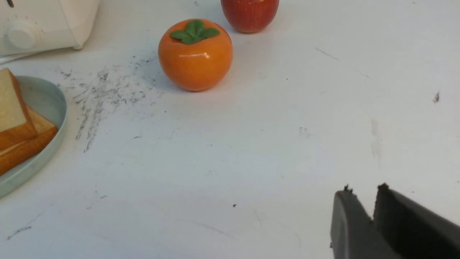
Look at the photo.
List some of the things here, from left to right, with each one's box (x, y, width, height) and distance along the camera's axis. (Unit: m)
1. bread slice: [0, 68, 37, 82], 0.279 m
2. bread slice: [0, 107, 58, 69], 0.285 m
3. light blue plate: [0, 76, 67, 122], 0.365 m
4. white toaster: [0, 0, 100, 55], 0.381 m
5. orange persimmon: [158, 19, 75, 72], 0.329 m

